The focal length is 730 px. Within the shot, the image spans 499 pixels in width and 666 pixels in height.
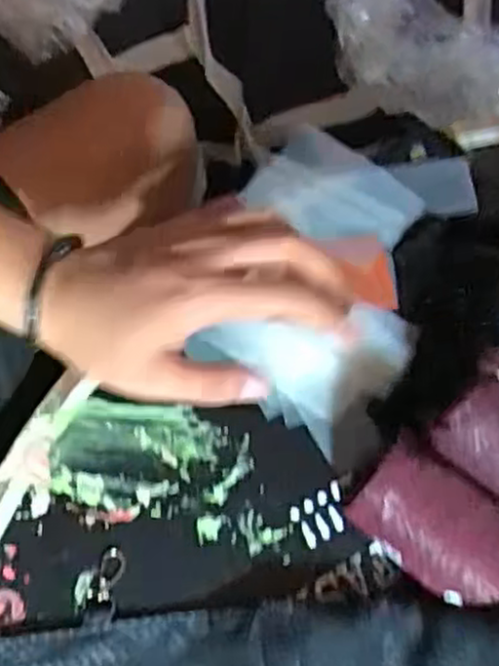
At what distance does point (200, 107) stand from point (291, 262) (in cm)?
62.2

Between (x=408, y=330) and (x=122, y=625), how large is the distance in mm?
246

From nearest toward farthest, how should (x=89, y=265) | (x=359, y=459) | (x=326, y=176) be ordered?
(x=89, y=265) < (x=359, y=459) < (x=326, y=176)

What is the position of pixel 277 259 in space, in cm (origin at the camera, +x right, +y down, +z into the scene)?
(1.3, -3.6, 36.0)

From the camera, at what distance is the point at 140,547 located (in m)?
0.418

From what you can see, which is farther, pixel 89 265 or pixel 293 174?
pixel 293 174

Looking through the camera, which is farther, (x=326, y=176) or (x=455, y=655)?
(x=326, y=176)

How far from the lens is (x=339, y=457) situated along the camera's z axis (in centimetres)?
44.9

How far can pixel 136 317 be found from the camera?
35.7 cm

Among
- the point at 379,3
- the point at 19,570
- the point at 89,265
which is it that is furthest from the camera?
the point at 379,3

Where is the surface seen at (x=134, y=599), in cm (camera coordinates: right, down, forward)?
(-6.4, 14.8, 40.6)

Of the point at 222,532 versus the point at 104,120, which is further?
the point at 104,120

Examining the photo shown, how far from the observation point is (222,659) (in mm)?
394

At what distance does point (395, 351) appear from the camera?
46.9 centimetres

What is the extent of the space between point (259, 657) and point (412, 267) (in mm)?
256

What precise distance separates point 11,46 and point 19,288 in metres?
0.654

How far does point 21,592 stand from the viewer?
40.3 cm

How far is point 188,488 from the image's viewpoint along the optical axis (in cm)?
43.4

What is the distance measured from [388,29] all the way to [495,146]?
0.381 m

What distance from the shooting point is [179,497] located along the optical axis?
43.1cm

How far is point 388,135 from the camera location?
537 millimetres

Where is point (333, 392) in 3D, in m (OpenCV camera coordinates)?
(0.052, 0.037, 0.461)

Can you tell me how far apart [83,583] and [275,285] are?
0.201 m
